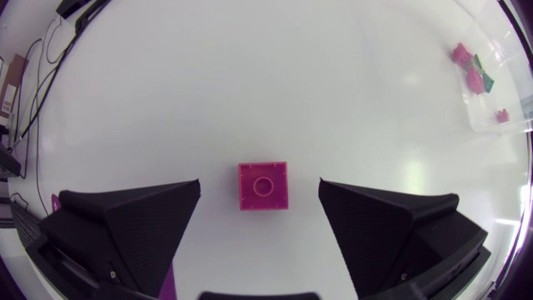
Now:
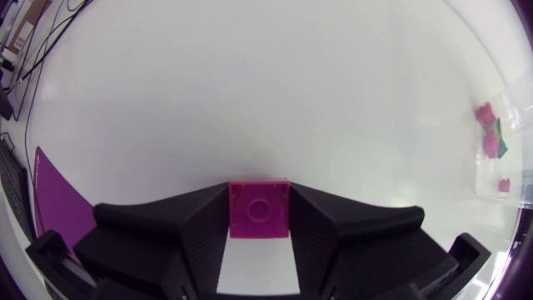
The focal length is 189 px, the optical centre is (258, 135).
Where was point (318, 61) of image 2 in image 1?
[285, 51]
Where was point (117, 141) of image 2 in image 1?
[129, 164]
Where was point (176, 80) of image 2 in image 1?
[169, 98]
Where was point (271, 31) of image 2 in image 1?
[239, 36]
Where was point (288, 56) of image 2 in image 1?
[258, 53]
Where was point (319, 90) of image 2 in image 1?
[292, 74]
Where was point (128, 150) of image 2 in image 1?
[141, 169]
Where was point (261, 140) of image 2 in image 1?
[253, 129]
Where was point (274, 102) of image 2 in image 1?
[256, 95]
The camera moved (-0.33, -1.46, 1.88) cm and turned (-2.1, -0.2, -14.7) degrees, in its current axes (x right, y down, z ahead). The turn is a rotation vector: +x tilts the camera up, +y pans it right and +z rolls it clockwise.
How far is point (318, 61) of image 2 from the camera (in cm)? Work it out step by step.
Same point in image 1: (285, 51)
Lens distortion: too large to triangulate
Depth by eye ≈ 13.9 cm
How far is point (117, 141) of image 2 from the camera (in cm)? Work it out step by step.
Same point in image 1: (129, 164)
Lens distortion: too large to triangulate
Depth by eye ≈ 12.9 cm
